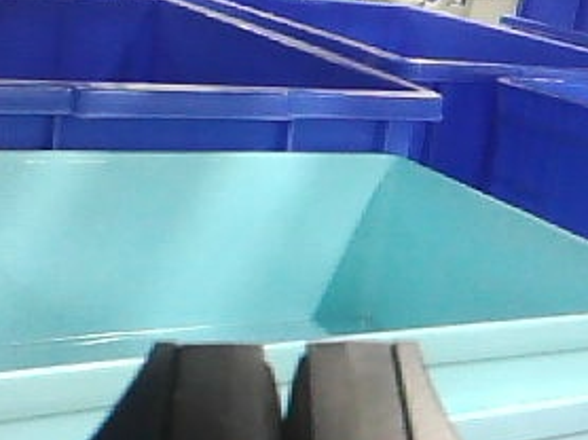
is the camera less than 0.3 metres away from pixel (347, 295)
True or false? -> false
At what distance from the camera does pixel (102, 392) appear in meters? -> 0.331
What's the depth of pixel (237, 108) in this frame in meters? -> 0.586
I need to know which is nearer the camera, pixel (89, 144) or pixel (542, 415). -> pixel (542, 415)
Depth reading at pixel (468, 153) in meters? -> 0.882
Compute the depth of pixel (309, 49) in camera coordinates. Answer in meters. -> 0.781
